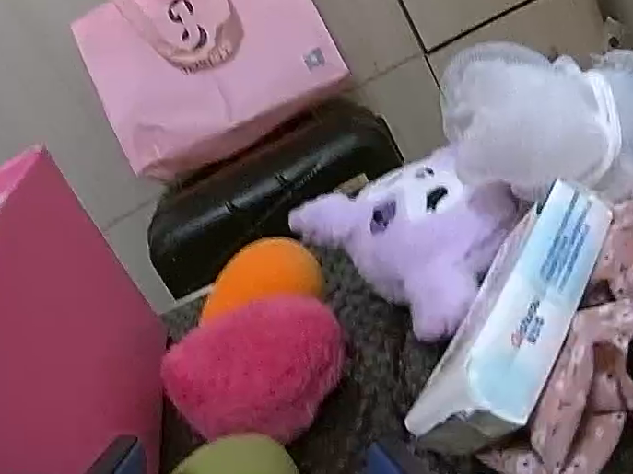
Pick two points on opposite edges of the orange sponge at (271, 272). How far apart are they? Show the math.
Physical size: about 4.3 cm
Endpoints: (212, 286), (318, 262)
Apparent size = sqrt((318 - 212)^2 + (286 - 262)^2) = 109 px
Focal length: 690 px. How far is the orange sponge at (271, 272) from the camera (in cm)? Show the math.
Depth = focal length * physical size / apparent size = 690 * 4.3 / 109 = 27.2 cm
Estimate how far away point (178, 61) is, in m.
0.87
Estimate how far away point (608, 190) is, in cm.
18.7
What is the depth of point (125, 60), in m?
0.88
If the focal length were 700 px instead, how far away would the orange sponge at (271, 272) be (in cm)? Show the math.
Depth = focal length * physical size / apparent size = 700 * 4.3 / 109 = 27.6 cm
